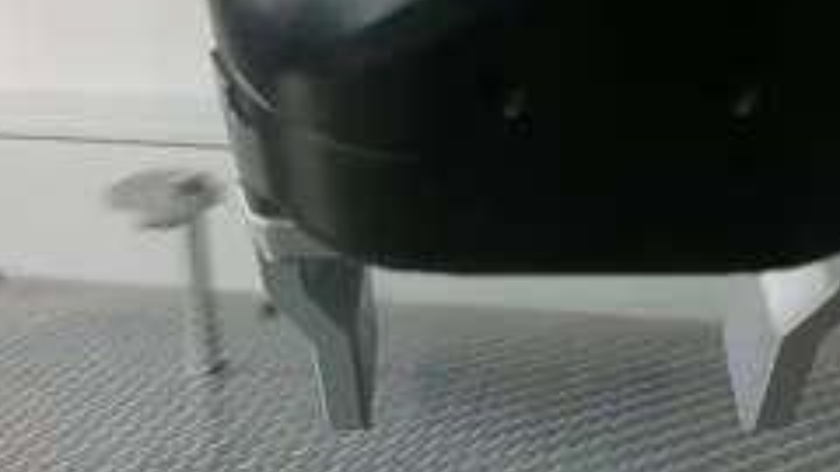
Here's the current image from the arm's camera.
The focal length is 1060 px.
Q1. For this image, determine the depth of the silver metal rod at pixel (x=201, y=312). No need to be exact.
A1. Approximately 59 cm.

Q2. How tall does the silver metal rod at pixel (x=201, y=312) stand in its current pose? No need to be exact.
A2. It's 8 cm tall.

